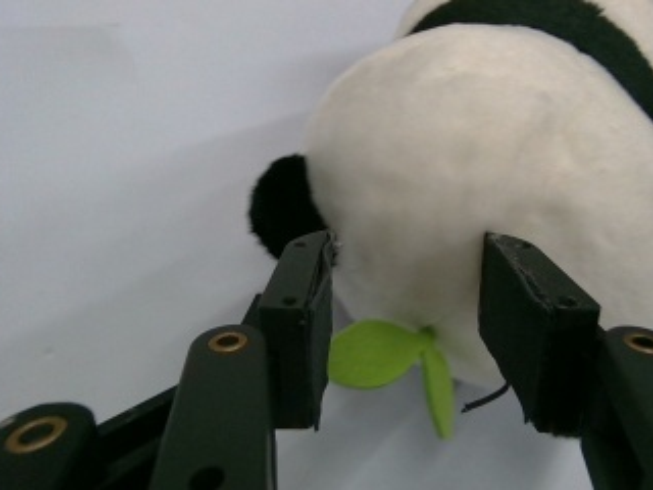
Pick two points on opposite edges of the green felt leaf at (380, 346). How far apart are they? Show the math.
Real span ≈ 1.9 cm
Edge pixels: (380, 321), (380, 384)
Span in the image = 384 − 321 = 63 px
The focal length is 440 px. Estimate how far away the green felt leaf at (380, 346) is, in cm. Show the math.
Distance = focal length × real span ÷ span in the image = 440 × 1.9 ÷ 63 = 13.3 cm
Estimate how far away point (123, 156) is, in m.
0.19
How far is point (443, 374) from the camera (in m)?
0.14
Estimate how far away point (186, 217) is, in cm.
18.6
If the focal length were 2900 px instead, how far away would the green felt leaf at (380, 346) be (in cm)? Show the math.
Distance = focal length × real span ÷ span in the image = 2900 × 1.9 ÷ 63 = 87.5 cm
